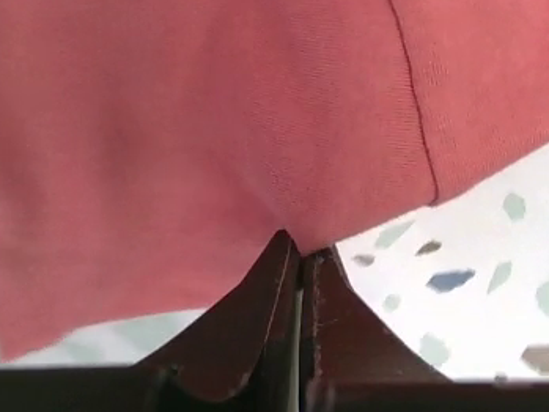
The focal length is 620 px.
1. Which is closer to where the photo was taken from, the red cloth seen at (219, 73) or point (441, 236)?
red cloth seen at (219, 73)
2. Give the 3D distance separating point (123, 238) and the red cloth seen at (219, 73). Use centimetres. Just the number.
5.8
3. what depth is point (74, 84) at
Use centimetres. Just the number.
16.7
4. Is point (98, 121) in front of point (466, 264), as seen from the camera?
yes
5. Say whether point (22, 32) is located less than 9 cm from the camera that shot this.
no
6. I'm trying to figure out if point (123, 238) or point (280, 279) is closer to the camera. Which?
point (280, 279)
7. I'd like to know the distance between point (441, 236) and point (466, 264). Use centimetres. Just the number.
1.7
